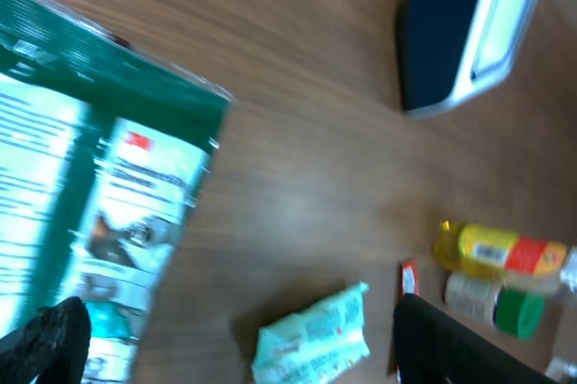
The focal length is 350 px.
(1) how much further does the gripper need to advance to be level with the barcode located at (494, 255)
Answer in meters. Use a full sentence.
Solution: To be level with the barcode located at (494, 255), the gripper must still advance 0.24 meters.
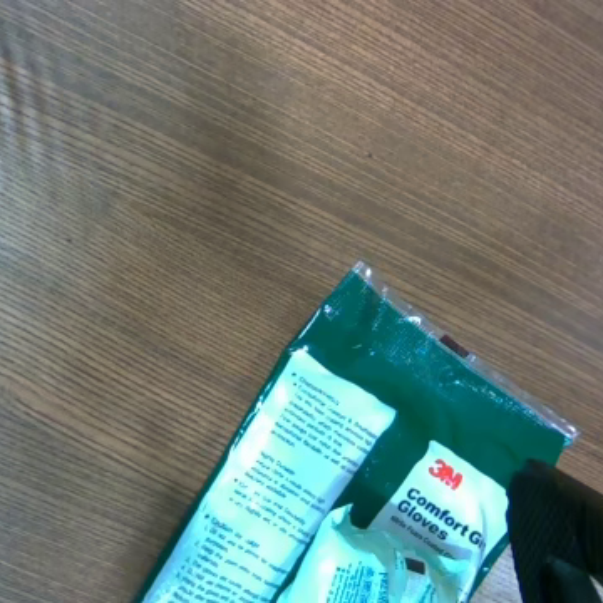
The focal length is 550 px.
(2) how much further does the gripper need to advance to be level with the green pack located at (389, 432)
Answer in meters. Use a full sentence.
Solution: To be level with the green pack located at (389, 432), the gripper must still advance 0.12 meters.
